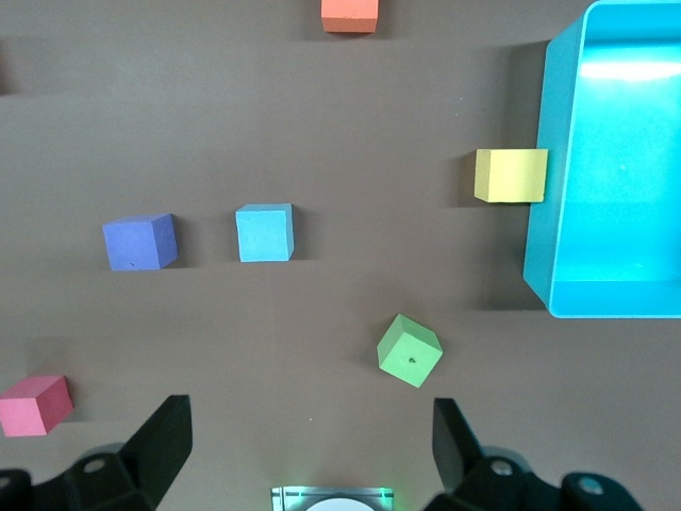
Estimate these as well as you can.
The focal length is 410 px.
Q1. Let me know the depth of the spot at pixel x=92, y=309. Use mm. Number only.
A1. 585

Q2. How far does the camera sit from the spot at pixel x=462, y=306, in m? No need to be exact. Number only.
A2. 0.57

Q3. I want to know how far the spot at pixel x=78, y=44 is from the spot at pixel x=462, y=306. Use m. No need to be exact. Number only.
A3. 0.59

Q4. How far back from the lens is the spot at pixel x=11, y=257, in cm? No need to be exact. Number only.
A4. 57

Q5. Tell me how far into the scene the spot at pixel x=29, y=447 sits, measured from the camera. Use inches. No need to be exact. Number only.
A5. 26

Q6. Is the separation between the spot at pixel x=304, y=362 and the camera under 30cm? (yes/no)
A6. No

